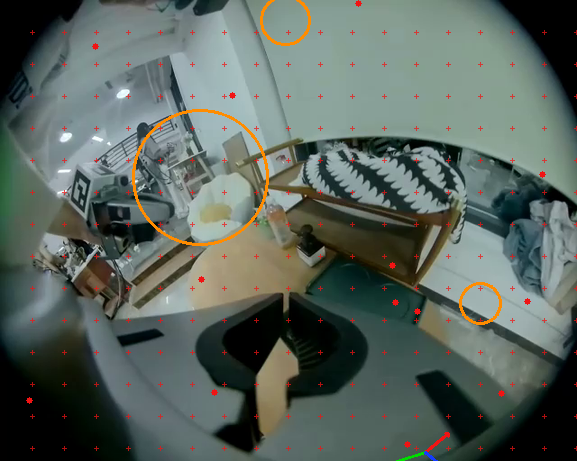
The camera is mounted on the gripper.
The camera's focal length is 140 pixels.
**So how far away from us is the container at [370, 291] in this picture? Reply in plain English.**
About 30.7 cm.

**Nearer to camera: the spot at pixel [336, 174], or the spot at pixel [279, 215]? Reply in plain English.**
The spot at pixel [336, 174] is closer to the camera.

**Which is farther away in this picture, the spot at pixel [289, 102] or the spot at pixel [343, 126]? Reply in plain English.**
The spot at pixel [289, 102] lies farther out.

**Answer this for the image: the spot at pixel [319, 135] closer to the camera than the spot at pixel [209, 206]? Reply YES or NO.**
YES

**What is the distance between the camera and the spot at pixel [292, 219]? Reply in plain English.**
Looks like 73.8 cm.

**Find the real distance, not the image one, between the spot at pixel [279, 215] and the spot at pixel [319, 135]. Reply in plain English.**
I'd say 69.4 cm.

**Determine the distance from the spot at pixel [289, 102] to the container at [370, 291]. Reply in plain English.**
Straight line: 115.5 cm.

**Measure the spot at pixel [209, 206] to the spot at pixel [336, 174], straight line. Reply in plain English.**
Looks like 164.0 cm.

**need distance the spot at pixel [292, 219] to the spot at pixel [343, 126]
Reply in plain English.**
Best guess: 60.5 cm.

